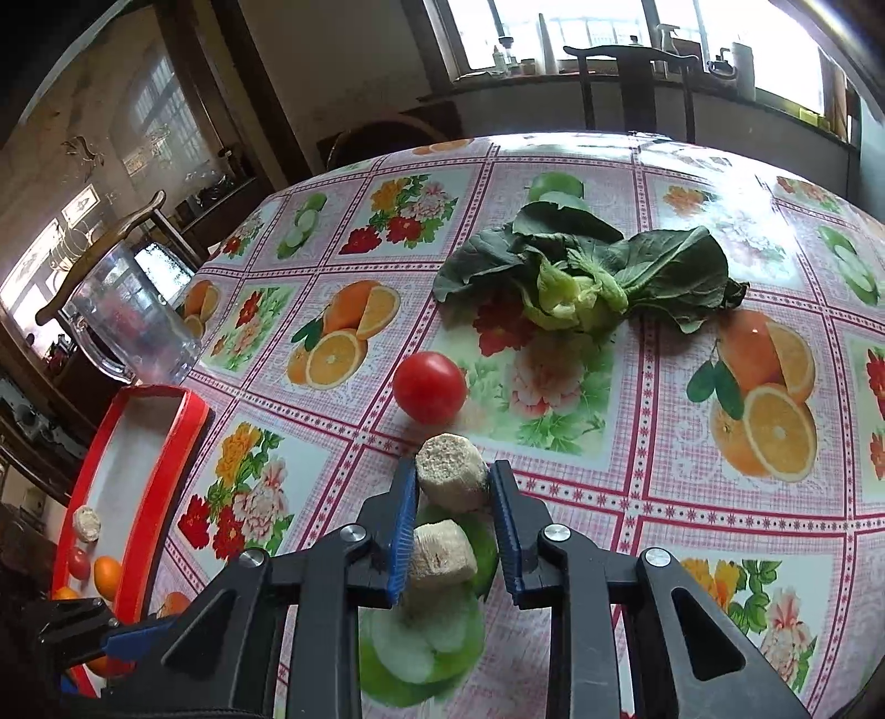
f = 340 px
Can you estimate how wide the red tomato actually is? Answer in centimetres. Tell me briefly.
Answer: About 3.2 centimetres, judging by the image.
What's the distance to the red tomato from the camera position? Answer in centimetres. Answer in a sentence.
Answer: That's 13.3 centimetres.
What's the distance to the leafy green vegetable from the camera position? Answer in centimetres. Tell me briefly.
Answer: 14.5 centimetres.
